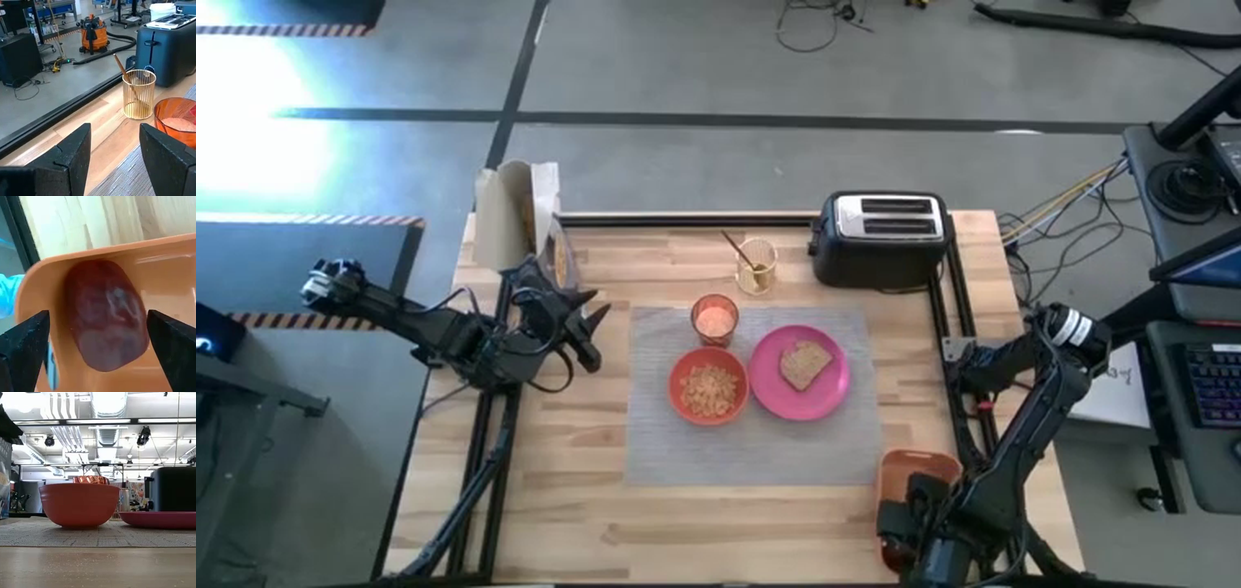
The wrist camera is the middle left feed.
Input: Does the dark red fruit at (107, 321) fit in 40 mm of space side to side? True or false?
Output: False
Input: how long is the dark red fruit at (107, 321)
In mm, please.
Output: 78
